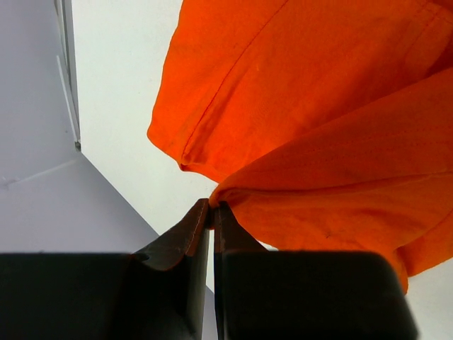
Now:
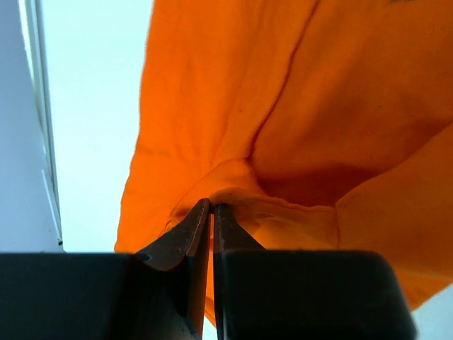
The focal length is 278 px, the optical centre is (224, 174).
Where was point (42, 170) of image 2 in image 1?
[58, 54]
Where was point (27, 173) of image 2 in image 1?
[43, 56]
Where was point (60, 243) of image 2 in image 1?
[78, 147]
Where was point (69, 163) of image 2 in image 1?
[92, 30]
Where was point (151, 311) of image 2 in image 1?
on the gripper
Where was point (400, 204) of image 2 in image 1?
out of view
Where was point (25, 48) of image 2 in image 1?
out of view
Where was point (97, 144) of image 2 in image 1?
out of view
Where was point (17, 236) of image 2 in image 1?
[34, 131]
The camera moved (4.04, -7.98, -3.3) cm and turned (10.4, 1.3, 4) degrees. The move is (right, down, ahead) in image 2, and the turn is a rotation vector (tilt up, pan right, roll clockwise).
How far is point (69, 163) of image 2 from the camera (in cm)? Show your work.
Match in image 1: (92, 30)
Lens distortion: small
Without the rotation = (92, 30) rotated by (-10.4, -1.3, -4) degrees = (86, 97)
Disparity in y = 97 − 163 = -66 px
Pixels from centre = 97 − 174 = -77 px
Depth = (focal length × move down − pixels from centre × move ahead) / disparity = (278 × (-7.98) − (-77) × (-3.3)) / (-66) = (-2218.44 − 254.1) / (-66) = -2472.54 / (-66) = 37.5 cm
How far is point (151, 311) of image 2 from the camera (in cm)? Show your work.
Match in image 1: it moves with the camera, so can't triangulate
Depth ≈ 5.0 cm
